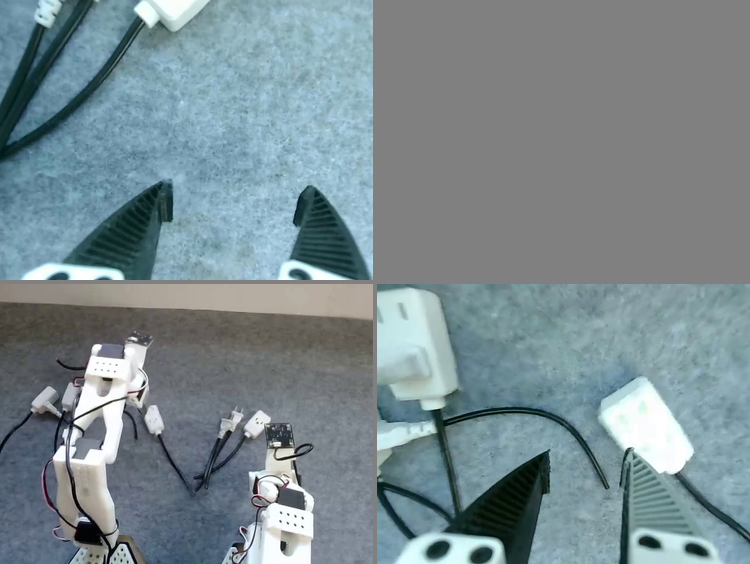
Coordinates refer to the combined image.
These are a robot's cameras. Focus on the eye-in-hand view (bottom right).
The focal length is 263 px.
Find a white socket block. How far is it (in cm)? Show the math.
Pixel: (645, 424)
Opposite edges: (617, 390), (673, 473)
Size in the image = √((673 - 617)² + (473 - 390)²) = 100 px
Actual size ≈ 5.6 cm
Depth = focal length · actual size / size in the image = 263 · 5.6 / 100 = 14.7 cm
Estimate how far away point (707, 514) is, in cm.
17.8
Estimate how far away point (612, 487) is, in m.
0.17
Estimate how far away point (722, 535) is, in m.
0.19
